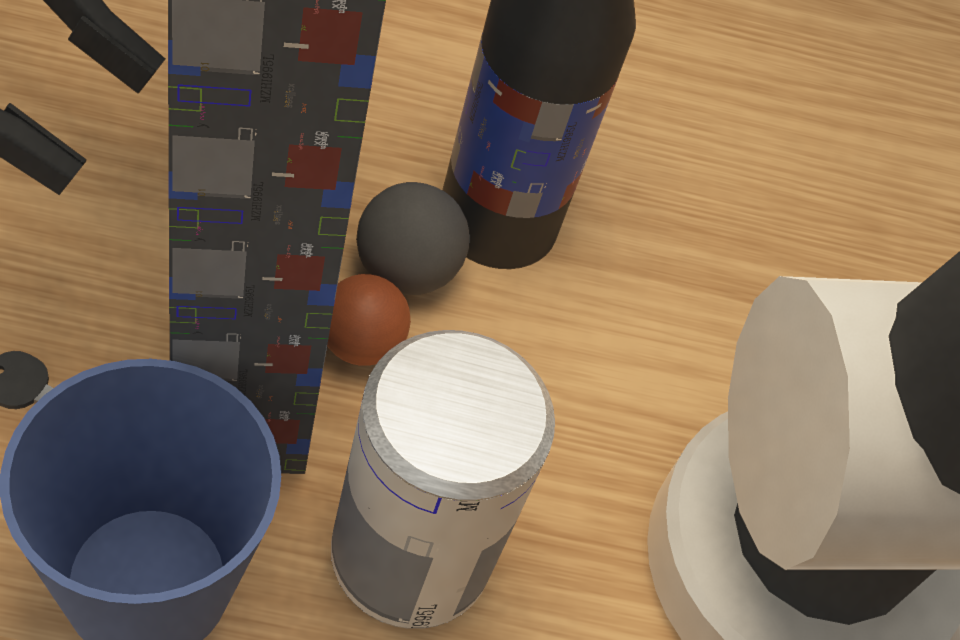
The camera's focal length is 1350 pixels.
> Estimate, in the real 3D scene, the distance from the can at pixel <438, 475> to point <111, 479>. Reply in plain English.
The distance of the can at pixel <438, 475> from point <111, 479> is about 149 millimetres.
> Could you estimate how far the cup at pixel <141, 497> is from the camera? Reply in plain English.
The photo places the cup at pixel <141, 497> at a depth of 532 millimetres.
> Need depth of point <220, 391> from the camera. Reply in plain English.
Point <220, 391> appears at a camera distance of 478 millimetres.
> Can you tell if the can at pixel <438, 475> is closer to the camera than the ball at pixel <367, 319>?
yes
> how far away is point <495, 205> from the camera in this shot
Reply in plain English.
From the look of it, point <495, 205> is 608 millimetres from the camera.
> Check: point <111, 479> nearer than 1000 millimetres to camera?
yes
